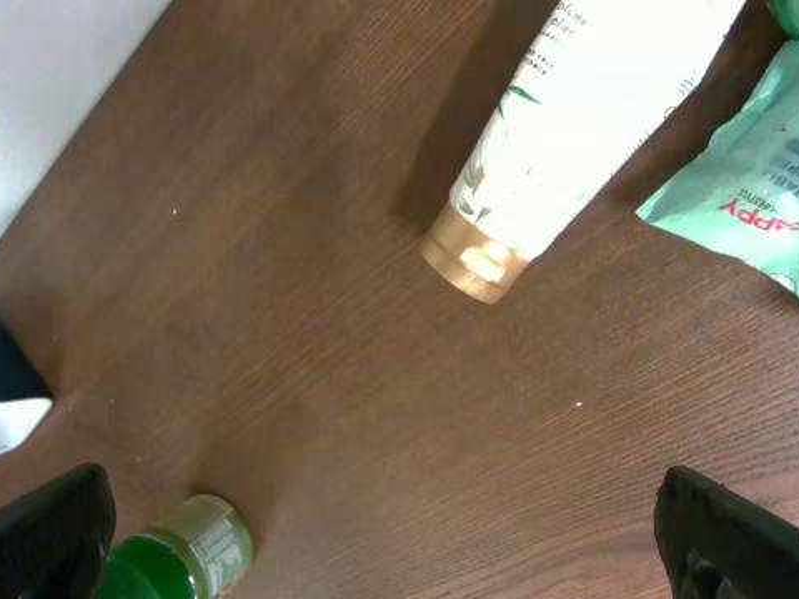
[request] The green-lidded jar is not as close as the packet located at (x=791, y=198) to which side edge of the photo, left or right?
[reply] Right
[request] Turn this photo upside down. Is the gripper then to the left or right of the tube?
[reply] Right
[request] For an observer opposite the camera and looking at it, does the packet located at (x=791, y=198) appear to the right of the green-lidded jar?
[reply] No
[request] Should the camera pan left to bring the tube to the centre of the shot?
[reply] No
